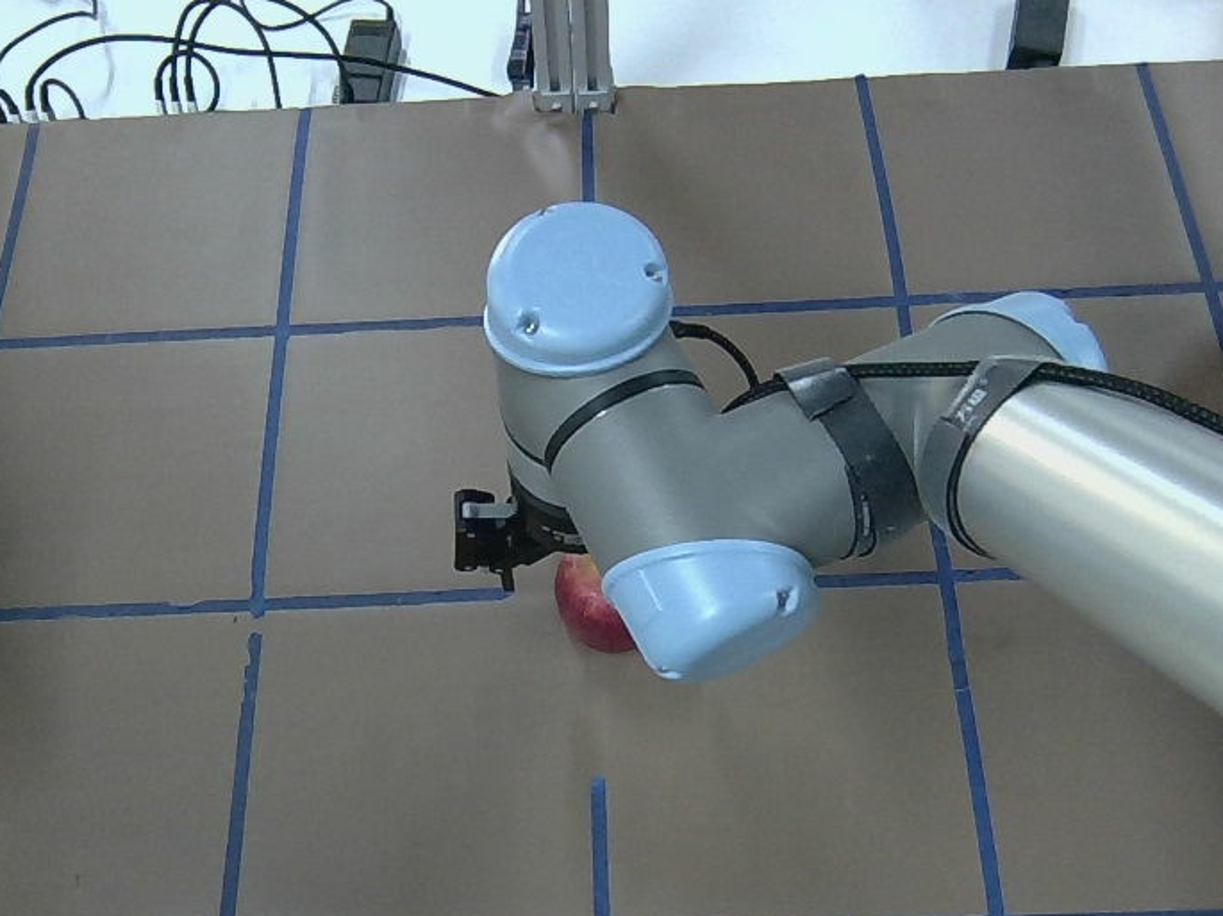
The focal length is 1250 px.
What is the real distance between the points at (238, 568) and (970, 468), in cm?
59.1
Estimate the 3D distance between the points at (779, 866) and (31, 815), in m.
0.497
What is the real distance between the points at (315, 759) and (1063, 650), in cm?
51.1
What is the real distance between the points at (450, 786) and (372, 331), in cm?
38.1
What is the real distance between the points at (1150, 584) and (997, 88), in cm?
81.9
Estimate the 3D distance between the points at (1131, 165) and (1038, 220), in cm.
9.7
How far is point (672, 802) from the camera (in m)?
0.817
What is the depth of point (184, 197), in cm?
105.0
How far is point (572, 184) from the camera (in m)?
1.038
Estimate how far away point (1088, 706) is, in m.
0.830
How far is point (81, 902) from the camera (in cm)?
80.9
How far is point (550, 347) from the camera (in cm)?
49.1
